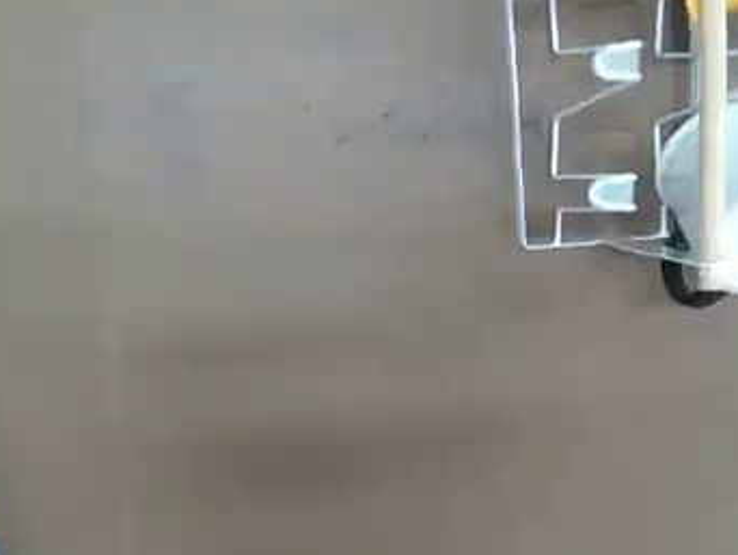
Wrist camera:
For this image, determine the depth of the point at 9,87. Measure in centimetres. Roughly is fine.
58 cm

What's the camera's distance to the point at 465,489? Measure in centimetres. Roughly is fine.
65 cm

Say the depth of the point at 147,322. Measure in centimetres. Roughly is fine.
61 cm

